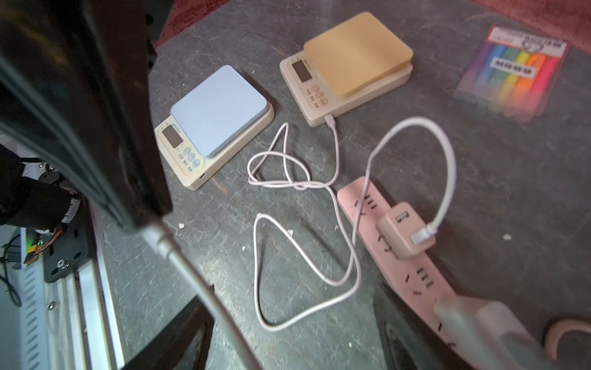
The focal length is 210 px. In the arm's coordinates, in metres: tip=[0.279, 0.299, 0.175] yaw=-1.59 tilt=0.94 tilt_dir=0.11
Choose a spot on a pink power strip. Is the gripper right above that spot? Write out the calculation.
Pink power strip: pixel (413, 276)
Where the gripper would land: (317, 295)
Gap right in the image ≈ 0.097 m
Gap up in the image ≈ 0.017 m
Image right, in the arm's axes = (cos(yaw), sin(yaw)) = (cos(-1.59), sin(-1.59)) = (-0.019, -1.000)
Image up, in the arm's axes = (-sin(yaw), cos(yaw)) = (1.000, -0.019)
Move = gap right × image right + gap up × image up = 0.097 × (-0.019, -1.000) + 0.017 × (1.000, -0.019) = (0.015, -0.097) m
New position = tip + move = (0.279, 0.299) + (0.015, -0.097) = (0.294, 0.202) m
Length of the move = √(0.015² + (-0.097)²) = 0.098 m
Lined up (within 0.02 m)? 0.098 ≥ 0.02, so no
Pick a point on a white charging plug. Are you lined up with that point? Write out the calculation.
White charging plug: pixel (399, 225)
Where the gripper would land: (317, 295)
Gap right in the image ≈ 0.079 m
Gap up in the image ≈ 0.053 m
Image right, in the arm's axes = (cos(yaw), sin(yaw)) = (cos(-1.59), sin(-1.59)) = (-0.019, -1.000)
Image up, in the arm's axes = (-sin(yaw), cos(yaw)) = (1.000, -0.019)
Move = gap right × image right + gap up × image up = 0.079 × (-0.019, -1.000) + 0.053 × (1.000, -0.019) = (0.051, -0.080) m
New position = tip + move = (0.279, 0.299) + (0.051, -0.080) = (0.330, 0.219) m
Length of the move = √(0.051² + (-0.080)²) = 0.095 m
Lined up (within 0.02 m)? 0.095 ≥ 0.02, so no
